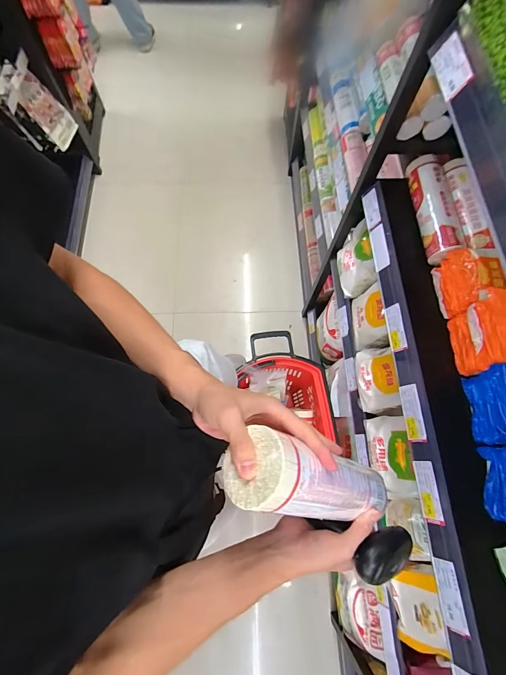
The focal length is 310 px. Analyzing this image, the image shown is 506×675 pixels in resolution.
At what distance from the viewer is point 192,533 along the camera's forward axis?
40.8 centimetres

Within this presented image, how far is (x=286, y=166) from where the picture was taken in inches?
67.37

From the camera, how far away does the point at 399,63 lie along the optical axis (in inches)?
24.54

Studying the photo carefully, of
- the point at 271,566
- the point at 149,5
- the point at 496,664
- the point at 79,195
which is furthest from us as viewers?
the point at 149,5

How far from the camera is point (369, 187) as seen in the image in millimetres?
733

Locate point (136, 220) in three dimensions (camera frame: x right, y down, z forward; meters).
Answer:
(-0.631, -0.634, 1.712)

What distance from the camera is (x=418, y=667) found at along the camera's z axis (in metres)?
0.65

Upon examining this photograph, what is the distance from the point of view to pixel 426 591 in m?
0.64

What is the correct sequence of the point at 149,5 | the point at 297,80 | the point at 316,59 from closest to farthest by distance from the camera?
the point at 316,59, the point at 297,80, the point at 149,5

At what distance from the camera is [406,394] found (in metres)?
0.59

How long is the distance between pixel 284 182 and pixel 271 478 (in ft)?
5.88

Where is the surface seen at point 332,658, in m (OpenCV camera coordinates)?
(0.277, 1.120, 1.099)

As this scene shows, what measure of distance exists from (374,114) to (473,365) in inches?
21.84

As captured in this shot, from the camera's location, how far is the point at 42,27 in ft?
3.65

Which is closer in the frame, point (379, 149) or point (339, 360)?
point (379, 149)

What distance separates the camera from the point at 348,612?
0.93m

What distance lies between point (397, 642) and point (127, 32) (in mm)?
2800

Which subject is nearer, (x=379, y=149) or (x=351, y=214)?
(x=379, y=149)

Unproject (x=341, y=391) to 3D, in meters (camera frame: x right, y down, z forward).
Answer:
(0.287, 0.174, 1.024)

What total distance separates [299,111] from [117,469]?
5.062 feet

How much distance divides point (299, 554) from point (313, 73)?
4.845ft

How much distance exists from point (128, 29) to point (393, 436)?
7.870 feet

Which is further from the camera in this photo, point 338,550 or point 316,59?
point 316,59
